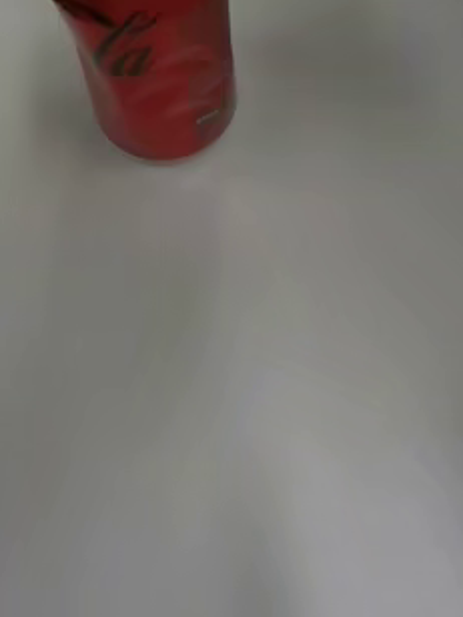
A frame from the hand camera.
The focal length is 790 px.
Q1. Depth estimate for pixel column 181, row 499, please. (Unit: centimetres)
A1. Around 30.0 cm.

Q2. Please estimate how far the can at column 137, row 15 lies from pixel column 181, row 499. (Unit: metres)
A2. 0.174 m

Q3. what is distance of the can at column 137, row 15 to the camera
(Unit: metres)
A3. It's 0.238 m away.

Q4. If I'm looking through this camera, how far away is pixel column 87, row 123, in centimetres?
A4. Close to 34.4 cm.

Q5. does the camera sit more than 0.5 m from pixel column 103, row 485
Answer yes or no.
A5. no

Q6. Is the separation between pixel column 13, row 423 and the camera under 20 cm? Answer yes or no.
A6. no

